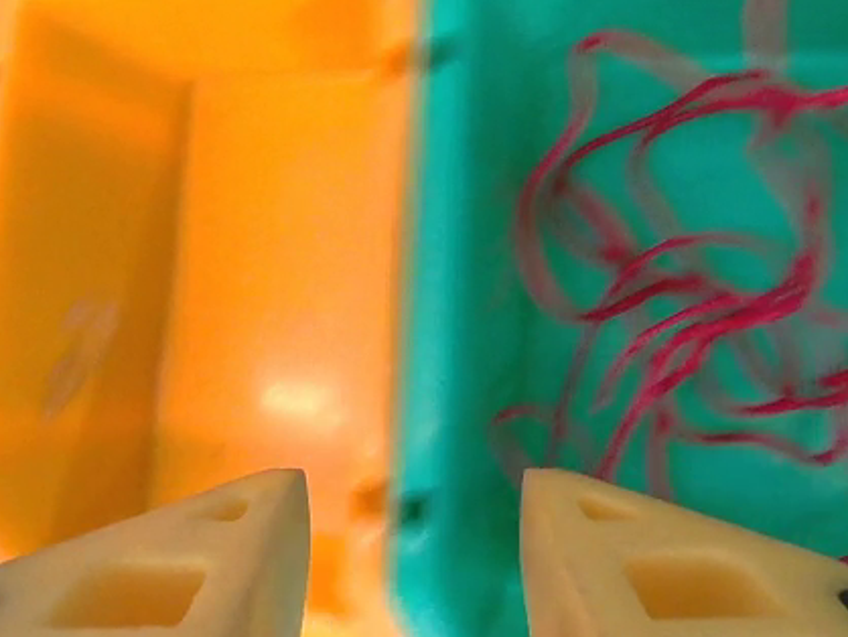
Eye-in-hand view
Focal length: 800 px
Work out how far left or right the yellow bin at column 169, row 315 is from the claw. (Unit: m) 0.079 left
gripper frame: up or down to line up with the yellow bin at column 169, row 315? down
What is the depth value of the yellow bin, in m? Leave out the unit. 0.262
